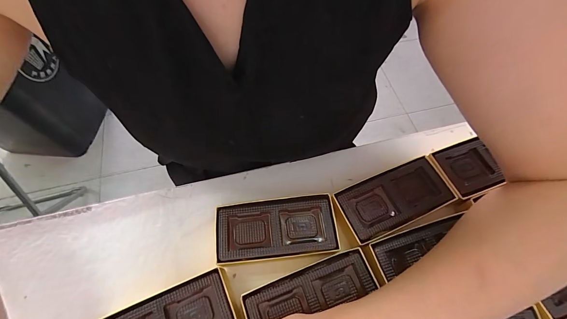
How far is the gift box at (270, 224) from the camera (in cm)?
27.3
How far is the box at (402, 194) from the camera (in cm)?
28.7
